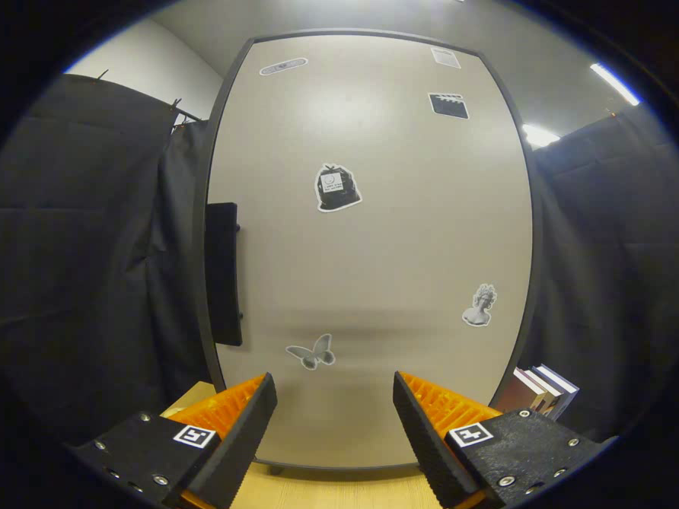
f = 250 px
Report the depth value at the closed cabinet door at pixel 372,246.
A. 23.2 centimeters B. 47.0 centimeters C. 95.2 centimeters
A

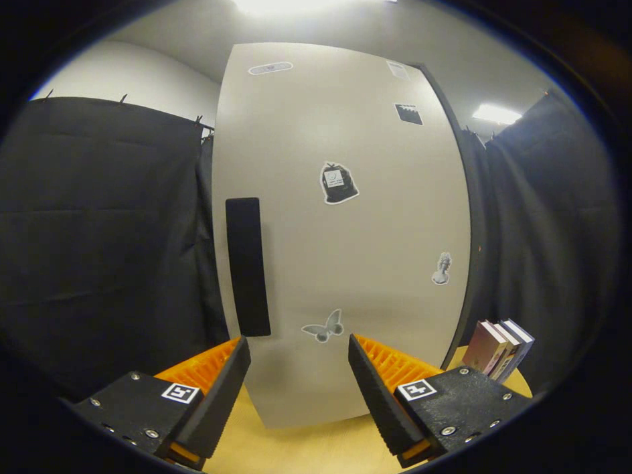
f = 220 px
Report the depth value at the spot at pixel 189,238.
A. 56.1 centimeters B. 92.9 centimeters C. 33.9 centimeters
B

